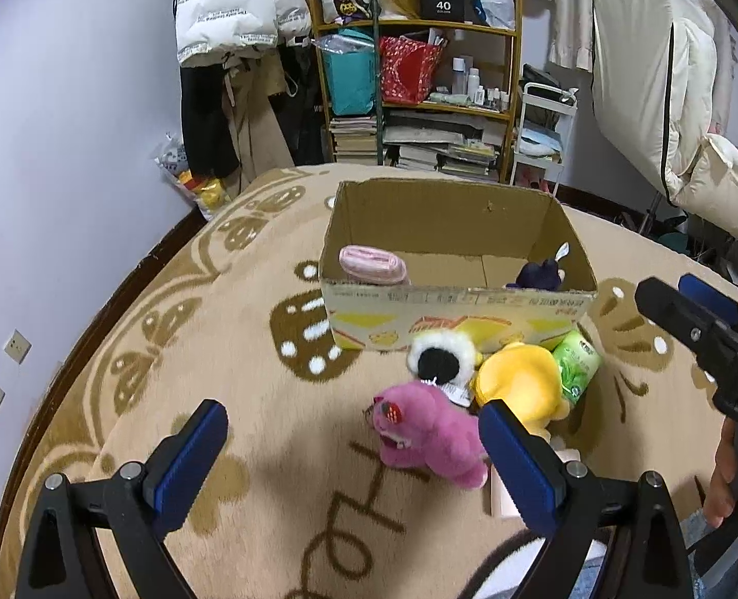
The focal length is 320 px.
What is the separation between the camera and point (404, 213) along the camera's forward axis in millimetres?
351

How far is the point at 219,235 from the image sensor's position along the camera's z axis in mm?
487

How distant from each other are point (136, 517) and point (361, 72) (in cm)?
115.2

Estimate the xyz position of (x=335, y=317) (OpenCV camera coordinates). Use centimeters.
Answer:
(-2.9, 1.6, 27.8)

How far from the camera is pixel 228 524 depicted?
204mm

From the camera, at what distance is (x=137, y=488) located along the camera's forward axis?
5.2cm

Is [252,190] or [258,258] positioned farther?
[252,190]

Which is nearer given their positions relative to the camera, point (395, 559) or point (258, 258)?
point (395, 559)

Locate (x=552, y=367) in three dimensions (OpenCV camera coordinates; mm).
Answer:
(149, 53, 222)

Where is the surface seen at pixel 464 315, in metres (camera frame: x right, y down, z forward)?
(0.081, 0.013, 0.262)

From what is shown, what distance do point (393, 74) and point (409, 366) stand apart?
101.8 centimetres

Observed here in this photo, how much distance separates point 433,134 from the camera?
106.5 cm

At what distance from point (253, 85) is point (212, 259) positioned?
2.777ft

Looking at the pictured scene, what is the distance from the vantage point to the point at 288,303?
14.10 inches

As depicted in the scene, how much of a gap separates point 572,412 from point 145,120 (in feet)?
4.64

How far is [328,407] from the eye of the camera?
0.936 feet

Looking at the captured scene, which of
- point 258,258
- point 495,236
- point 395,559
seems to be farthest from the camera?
point 258,258

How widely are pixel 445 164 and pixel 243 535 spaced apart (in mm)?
1260

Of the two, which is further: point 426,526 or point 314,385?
point 314,385

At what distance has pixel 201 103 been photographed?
32.02 inches

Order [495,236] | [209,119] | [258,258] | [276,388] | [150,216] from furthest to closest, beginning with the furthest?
[150,216], [209,119], [258,258], [495,236], [276,388]

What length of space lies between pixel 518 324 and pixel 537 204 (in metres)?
0.15

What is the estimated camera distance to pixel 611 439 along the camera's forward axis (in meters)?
0.24
